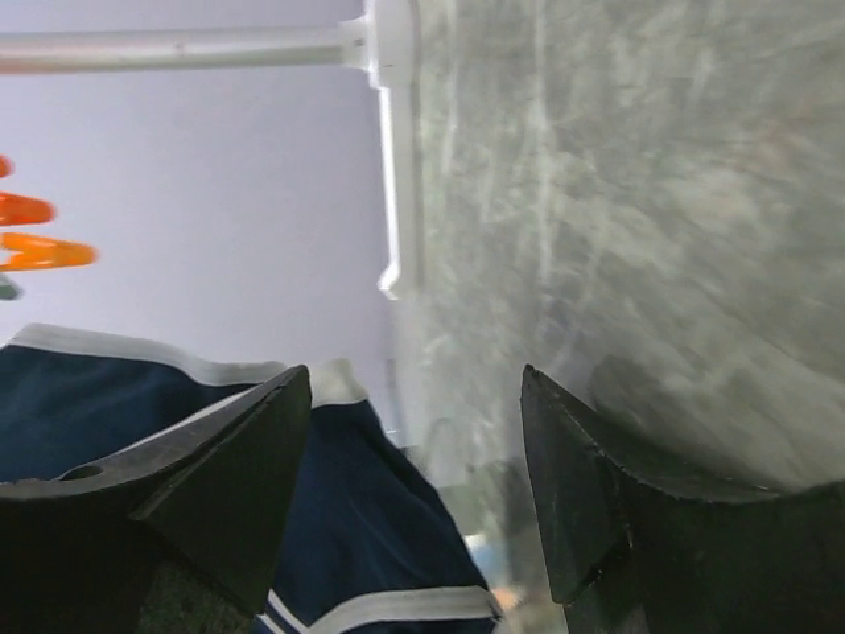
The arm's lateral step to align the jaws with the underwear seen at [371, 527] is 0.6 inches left.
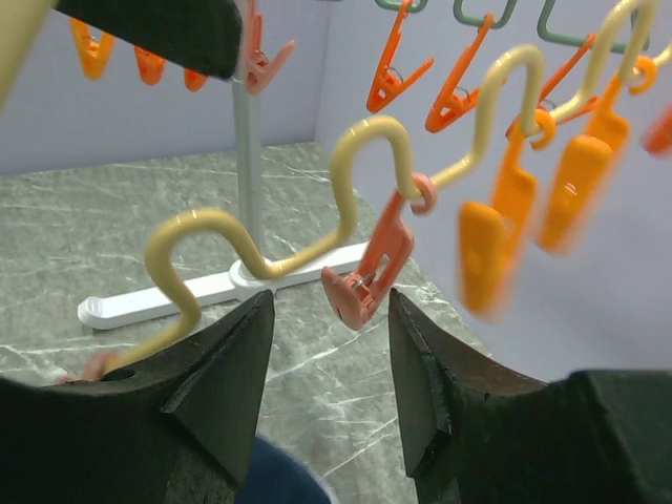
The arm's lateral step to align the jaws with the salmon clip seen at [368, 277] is 0.6 inches right.
